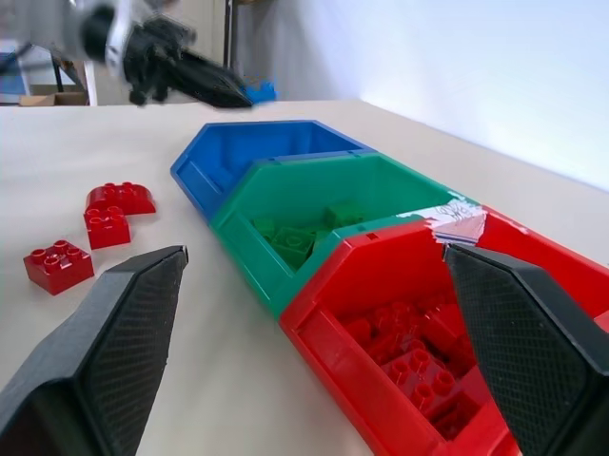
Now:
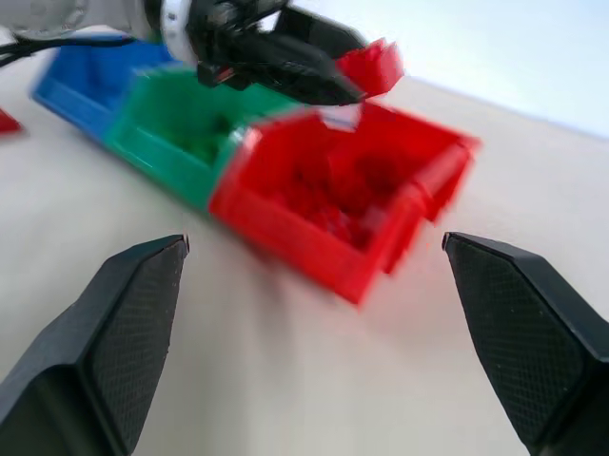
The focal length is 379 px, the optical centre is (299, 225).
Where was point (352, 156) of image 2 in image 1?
hidden
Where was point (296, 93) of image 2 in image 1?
moved
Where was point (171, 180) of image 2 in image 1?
[254, 277]
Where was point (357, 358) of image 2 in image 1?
out of view
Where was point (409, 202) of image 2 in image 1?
hidden
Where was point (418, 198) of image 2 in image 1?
hidden
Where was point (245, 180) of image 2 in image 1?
[324, 295]
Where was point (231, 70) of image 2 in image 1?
moved
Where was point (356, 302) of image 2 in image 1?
out of view
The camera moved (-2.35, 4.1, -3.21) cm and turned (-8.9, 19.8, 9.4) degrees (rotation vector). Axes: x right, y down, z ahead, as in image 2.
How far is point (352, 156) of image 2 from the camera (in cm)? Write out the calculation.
Match in image 1: hidden, so can't triangulate
Depth: about 33.9 cm
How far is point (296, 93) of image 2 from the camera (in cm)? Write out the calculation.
Match in image 1: it moved, so can't triangulate
Depth: about 21.0 cm
